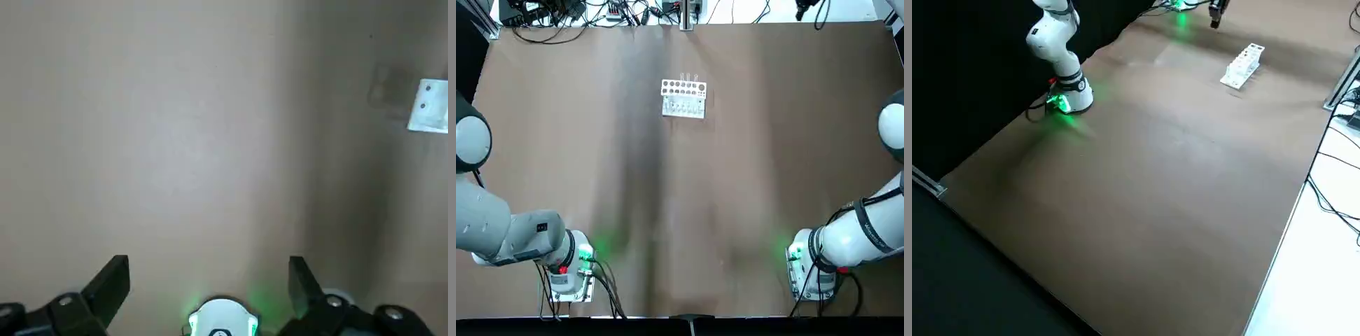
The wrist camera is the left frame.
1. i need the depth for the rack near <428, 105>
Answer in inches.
around 21 inches
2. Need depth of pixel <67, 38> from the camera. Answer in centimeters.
around 54 centimeters
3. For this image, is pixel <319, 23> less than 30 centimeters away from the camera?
no
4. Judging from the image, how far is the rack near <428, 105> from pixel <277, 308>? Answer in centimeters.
around 60 centimeters
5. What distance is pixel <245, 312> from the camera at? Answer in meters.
around 0.72 meters
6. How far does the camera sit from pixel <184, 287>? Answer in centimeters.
around 73 centimeters
